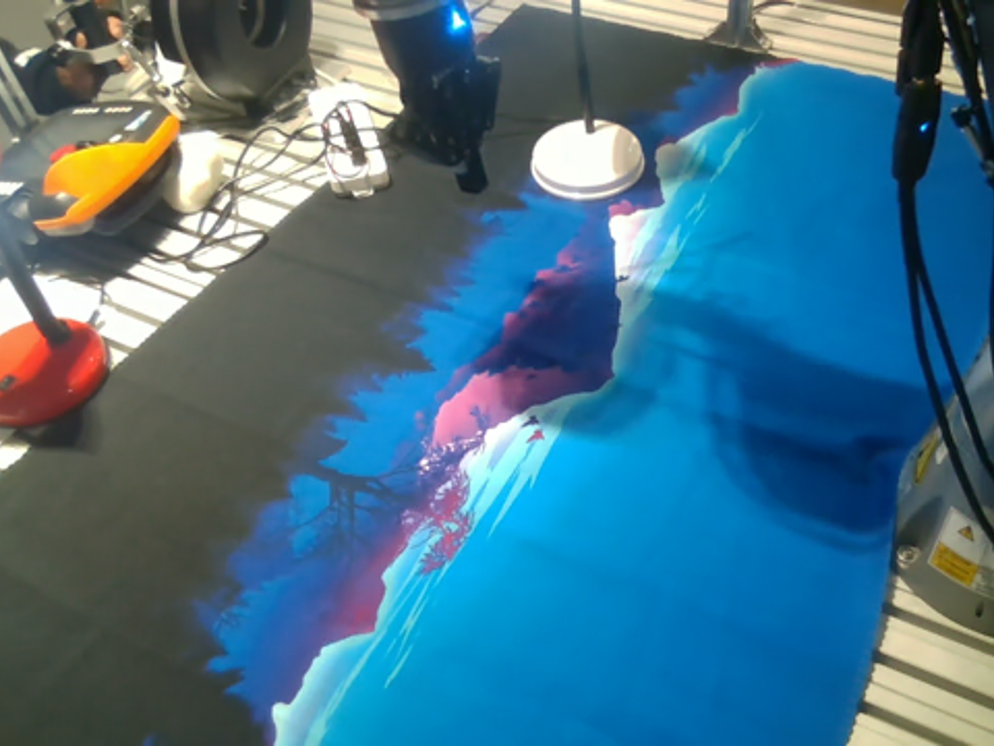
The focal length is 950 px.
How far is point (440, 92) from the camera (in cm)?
75.5
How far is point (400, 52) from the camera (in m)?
0.719
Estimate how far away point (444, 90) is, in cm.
75.3
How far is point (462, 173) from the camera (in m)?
0.814
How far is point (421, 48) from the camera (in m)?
0.713
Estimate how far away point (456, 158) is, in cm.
80.2
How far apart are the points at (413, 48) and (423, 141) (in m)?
0.073
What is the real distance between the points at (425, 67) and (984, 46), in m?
0.403
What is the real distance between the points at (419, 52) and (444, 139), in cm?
9.9
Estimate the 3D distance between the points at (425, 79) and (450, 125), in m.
0.046
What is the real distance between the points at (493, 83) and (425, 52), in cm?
10.2
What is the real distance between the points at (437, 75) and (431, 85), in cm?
1.0
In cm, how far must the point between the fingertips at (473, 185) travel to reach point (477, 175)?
1.1
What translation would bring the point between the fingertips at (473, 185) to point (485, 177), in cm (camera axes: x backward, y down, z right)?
0.7, -0.6, 1.2
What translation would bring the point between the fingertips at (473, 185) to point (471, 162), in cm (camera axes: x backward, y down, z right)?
2.9, -1.4, 0.2
